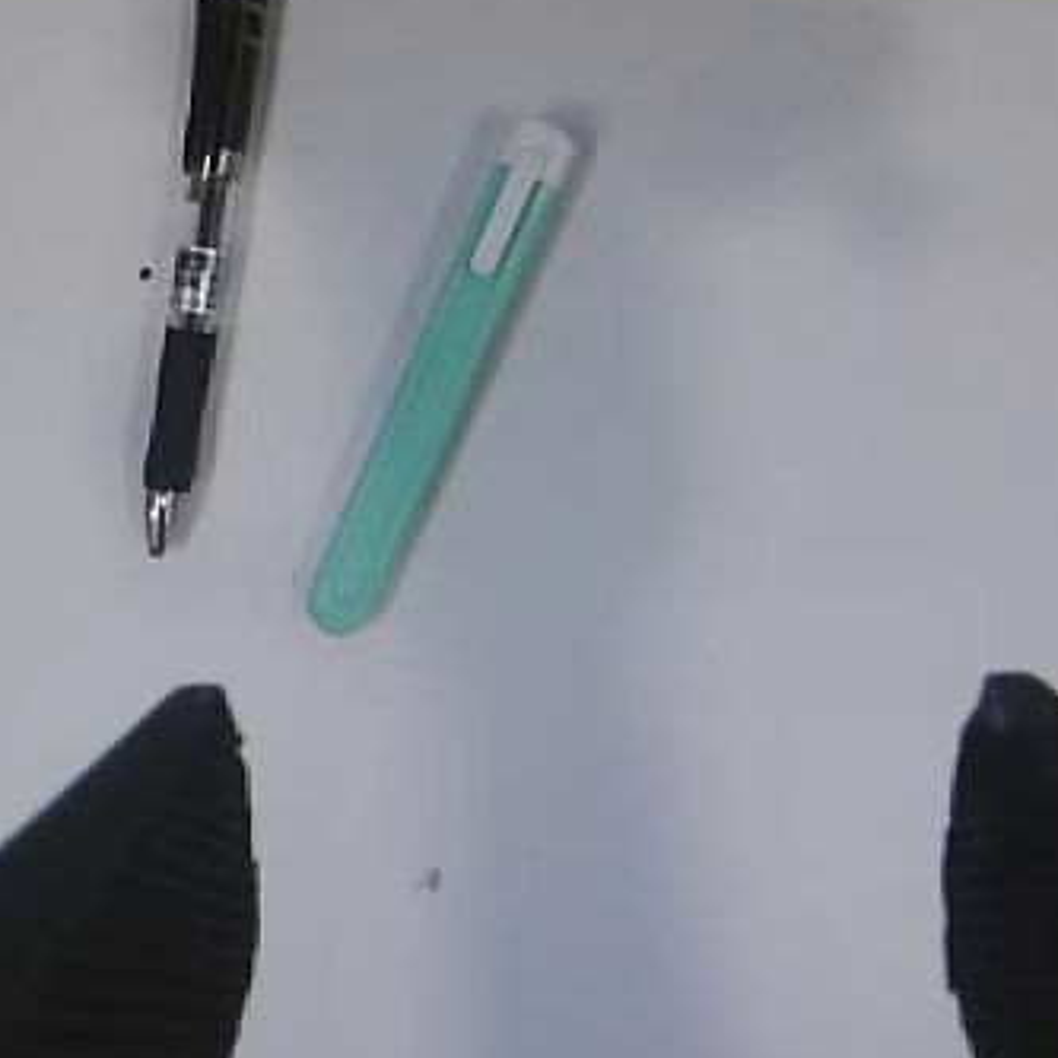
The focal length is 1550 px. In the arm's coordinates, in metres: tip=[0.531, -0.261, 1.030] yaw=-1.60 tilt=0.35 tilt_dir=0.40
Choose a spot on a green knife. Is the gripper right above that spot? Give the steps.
Green knife: at (443, 379)
Where the gripper would land: (722, 398)
Gap right in the picture ≈ -0.063 m
Gap up in the picture ≈ 0.004 m
Picture right, in the arm's axes = (cos(yaw), sin(yaw)) = (cos(-1.60), sin(-1.60)) = (-0.029, -1.000)
Picture up, in the arm's axes = (-sin(yaw), cos(yaw)) = (1.000, -0.029)
Move = gap right · picture right + gap up · picture up = -0.063 · (-0.029, -1.000) + 0.004 · (1.000, -0.029) = (0.006, 0.063) m
Target = tip + move = (0.531, -0.261) + (0.006, 0.063) = (0.537, -0.198) m
Distance to move = √(0.006² + 0.063²) = 0.063 m
Lined up (within 0.02 m)? 0.063 ≥ 0.02, so no
